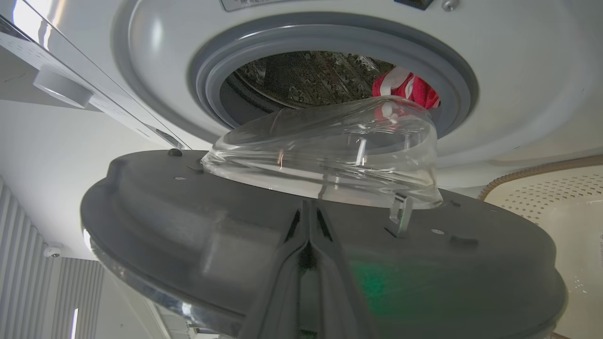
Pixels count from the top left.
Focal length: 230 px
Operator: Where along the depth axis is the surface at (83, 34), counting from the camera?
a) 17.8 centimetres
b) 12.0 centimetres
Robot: a
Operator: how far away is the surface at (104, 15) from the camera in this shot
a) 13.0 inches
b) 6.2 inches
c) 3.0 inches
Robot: b
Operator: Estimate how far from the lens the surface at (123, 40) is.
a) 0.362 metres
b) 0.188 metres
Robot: b
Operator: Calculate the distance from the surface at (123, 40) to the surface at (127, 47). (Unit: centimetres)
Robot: 1.0 centimetres
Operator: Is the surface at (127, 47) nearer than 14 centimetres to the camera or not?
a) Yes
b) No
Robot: b
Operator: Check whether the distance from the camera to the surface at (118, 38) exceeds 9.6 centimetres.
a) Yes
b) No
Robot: a
